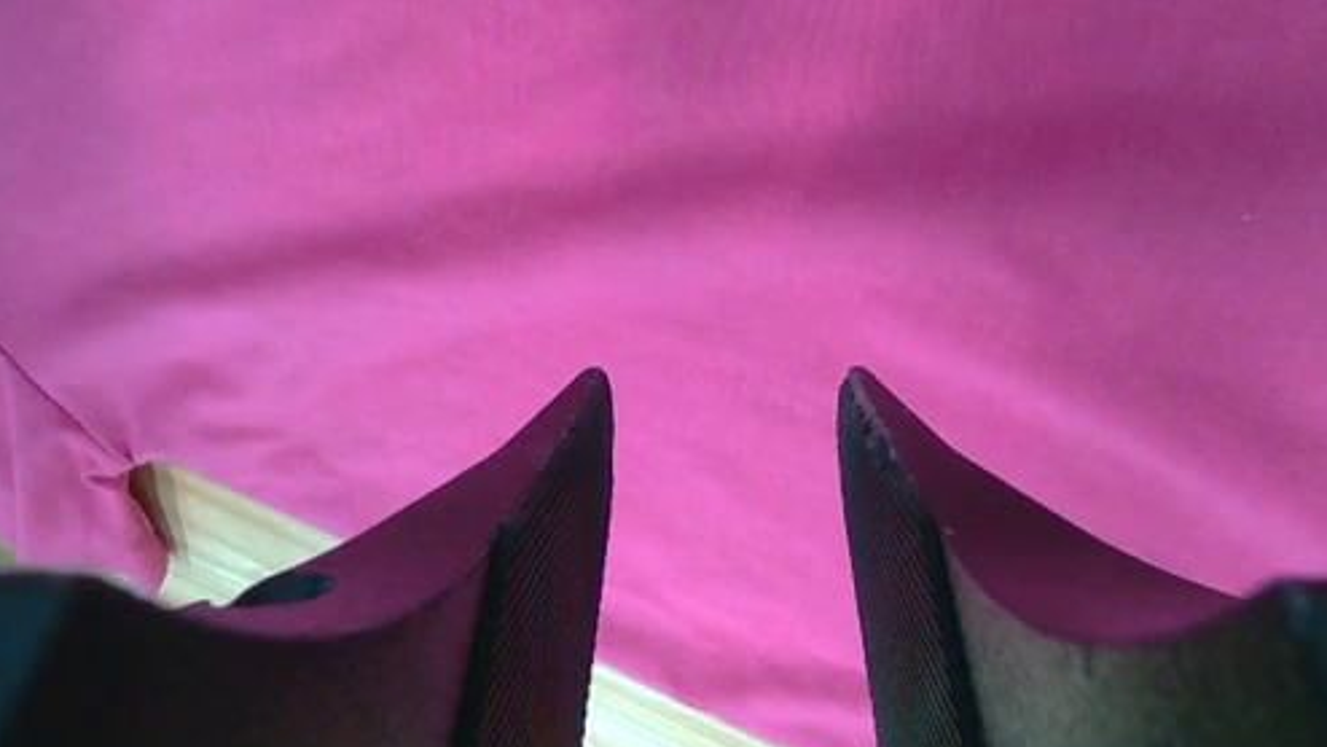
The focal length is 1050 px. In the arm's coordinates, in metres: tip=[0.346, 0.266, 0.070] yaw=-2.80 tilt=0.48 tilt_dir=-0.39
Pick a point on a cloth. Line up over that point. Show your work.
Cloth: pixel (1059, 20)
Going straight down, the gripper lands at: (832, 224)
Offset right in the picture ≈ 0.033 m
Offset up in the picture ≈ 0.043 m
Picture right, in the arm's axes = (cos(yaw), sin(yaw)) = (cos(-2.80), sin(-2.80)) = (-0.942, -0.335)
Picture up, in the arm's axes = (-sin(yaw), cos(yaw)) = (0.335, -0.942)
Move = offset right × picture right + offset up × picture up = 0.033 × (-0.942, -0.335) + 0.043 × (0.335, -0.942) = (-0.017, -0.052) m
Goal = tip + move = (0.346, 0.266) + (-0.017, -0.052) = (0.329, 0.214) m
Length of the move = √((-0.017)² + (-0.052)²) = 0.055 m
Lined up to begin with (within 0.02 m)? 0.055 ≥ 0.02, so no
